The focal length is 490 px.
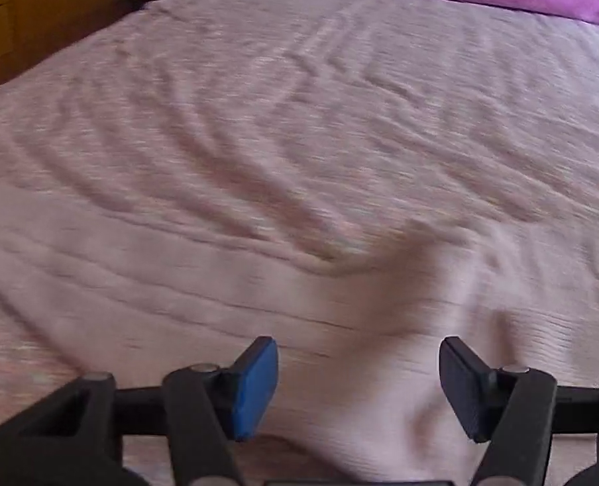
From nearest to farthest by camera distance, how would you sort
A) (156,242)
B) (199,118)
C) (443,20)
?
1. (156,242)
2. (199,118)
3. (443,20)

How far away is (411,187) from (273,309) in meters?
0.159

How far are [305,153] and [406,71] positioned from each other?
25.4 centimetres

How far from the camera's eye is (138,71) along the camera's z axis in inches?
22.57

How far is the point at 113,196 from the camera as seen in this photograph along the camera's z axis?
13.64 inches

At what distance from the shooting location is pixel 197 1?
89.5 cm

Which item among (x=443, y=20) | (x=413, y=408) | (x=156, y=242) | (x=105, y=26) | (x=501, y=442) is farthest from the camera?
(x=105, y=26)

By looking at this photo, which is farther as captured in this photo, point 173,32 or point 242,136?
point 173,32

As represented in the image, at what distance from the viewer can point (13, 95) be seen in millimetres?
542

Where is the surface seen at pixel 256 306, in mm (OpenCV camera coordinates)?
(-23, 35, 266)

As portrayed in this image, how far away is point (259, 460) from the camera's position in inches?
7.76

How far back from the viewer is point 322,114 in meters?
0.469

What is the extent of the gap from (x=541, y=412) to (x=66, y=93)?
592mm

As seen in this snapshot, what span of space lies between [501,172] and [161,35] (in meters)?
0.580

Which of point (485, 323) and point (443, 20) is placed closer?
point (485, 323)

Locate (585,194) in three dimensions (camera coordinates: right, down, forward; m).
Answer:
(0.232, -0.039, 0.353)

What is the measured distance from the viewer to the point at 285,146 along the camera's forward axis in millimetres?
415

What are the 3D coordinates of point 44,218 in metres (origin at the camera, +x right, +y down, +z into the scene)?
(-0.190, -0.017, 0.330)

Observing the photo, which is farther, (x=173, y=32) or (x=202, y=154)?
(x=173, y=32)

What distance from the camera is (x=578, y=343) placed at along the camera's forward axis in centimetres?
23.3

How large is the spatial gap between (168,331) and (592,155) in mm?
406

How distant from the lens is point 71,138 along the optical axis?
42.8cm

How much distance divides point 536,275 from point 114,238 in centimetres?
27.3
